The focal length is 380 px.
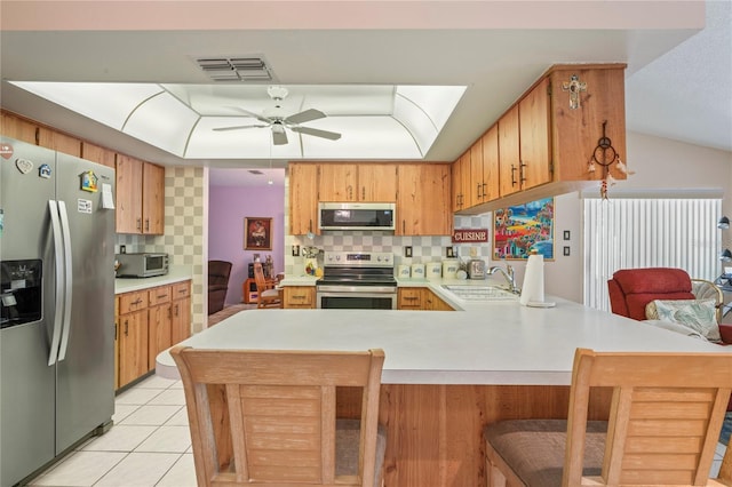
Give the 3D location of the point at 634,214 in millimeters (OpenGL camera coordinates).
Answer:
(3677, 400, -5199)

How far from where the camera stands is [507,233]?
4.74 metres

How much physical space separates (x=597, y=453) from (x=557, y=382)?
0.67 ft

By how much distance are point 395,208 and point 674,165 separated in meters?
3.98

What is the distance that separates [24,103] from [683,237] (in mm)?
7152

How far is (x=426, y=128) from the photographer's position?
11.7ft

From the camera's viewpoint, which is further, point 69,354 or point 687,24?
point 69,354

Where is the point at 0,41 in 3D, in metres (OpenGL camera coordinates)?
(-1.65, 0.91, -1.72)

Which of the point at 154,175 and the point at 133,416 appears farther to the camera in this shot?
the point at 154,175

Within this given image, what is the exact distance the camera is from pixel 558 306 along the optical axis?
223cm

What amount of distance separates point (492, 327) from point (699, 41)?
278 centimetres

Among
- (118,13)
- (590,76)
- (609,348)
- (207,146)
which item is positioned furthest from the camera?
(207,146)

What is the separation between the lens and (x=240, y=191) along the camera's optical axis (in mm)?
8102

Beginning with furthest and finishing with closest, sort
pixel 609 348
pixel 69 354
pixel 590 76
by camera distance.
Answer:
pixel 69 354
pixel 590 76
pixel 609 348

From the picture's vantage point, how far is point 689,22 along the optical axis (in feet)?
5.01

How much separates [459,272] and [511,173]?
1.88m

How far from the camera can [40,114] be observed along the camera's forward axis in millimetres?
2760

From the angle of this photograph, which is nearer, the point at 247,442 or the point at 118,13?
the point at 247,442

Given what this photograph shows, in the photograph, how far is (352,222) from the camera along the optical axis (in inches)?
161

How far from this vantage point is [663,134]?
193 inches

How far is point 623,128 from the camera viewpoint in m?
1.90

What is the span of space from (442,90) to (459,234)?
1950mm

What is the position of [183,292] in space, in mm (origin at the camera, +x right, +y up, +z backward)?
(-2037, -543, -4234)
